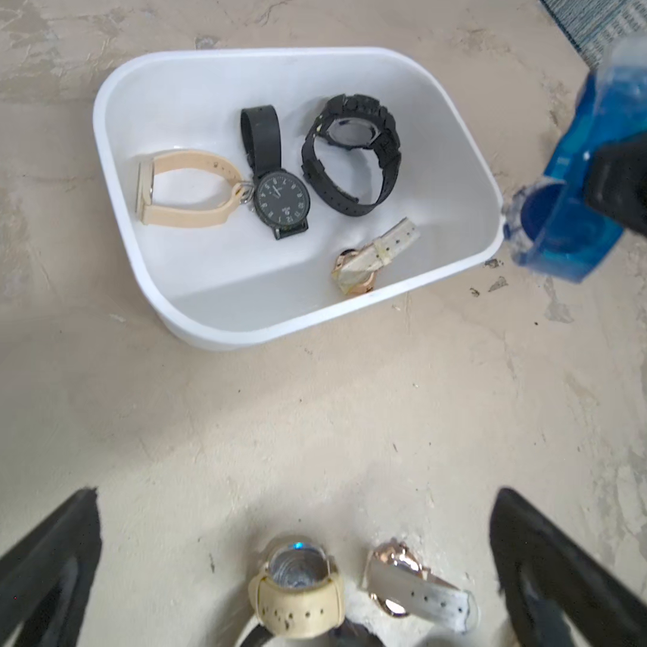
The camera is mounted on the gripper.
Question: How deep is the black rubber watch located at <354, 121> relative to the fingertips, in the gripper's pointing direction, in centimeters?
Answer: Roughly 25 cm.

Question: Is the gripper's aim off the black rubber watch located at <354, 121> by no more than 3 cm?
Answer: No.

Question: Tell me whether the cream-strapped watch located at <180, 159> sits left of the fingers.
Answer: Yes.

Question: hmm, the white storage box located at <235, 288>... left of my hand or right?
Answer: Pretty sure it's left.

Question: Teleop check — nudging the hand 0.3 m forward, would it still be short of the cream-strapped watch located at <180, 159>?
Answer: No.

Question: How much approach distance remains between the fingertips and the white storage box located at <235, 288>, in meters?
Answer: The white storage box located at <235, 288>: 0.16 m.

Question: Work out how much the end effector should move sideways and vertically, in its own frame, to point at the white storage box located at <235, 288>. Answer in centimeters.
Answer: The gripper should go 4 cm left and 3 cm down.

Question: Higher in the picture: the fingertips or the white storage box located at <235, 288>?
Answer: In the picture, the white storage box located at <235, 288> appears higher than the fingertips.

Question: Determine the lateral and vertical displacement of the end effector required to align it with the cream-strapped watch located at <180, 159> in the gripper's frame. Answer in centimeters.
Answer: Move 8 cm left and 4 cm up.

